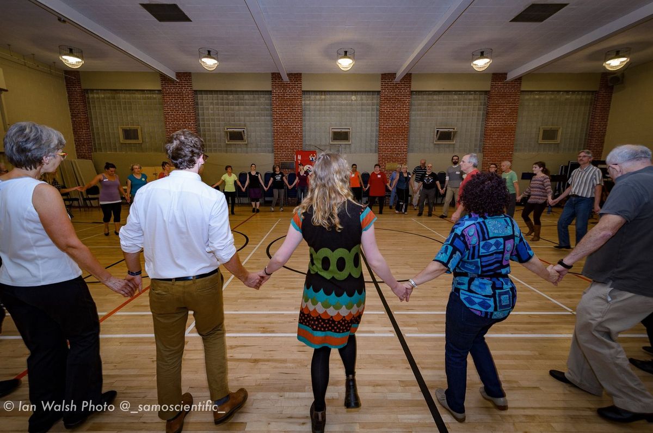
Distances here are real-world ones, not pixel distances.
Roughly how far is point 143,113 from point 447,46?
35.5ft

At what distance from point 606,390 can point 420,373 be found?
120 cm

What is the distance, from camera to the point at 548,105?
11102 mm

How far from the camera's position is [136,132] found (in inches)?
440

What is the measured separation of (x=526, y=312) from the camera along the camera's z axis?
3420mm

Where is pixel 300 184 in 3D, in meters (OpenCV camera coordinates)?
(-0.94, -1.13, 10.40)

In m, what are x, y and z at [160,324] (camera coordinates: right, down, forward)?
(-0.93, 0.60, 1.63)

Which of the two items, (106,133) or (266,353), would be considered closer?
(266,353)

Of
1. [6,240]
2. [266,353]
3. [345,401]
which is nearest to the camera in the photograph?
[6,240]

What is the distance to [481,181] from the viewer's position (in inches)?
66.1

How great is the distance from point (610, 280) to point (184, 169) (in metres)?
2.75

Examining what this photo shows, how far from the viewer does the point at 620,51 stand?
8.29 meters

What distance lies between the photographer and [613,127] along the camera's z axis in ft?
34.9

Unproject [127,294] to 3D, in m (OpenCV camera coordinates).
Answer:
(-1.26, 0.49, 1.84)

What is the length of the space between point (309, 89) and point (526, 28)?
6.69m

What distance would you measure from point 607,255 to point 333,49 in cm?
848

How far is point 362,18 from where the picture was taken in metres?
6.58

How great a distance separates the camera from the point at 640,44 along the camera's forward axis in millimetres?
7965

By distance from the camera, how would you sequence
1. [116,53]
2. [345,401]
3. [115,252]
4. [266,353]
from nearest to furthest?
[345,401]
[266,353]
[115,252]
[116,53]

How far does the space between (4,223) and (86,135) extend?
12457 millimetres

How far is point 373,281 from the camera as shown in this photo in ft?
13.9

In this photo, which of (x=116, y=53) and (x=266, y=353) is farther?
(x=116, y=53)

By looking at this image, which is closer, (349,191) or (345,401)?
(349,191)
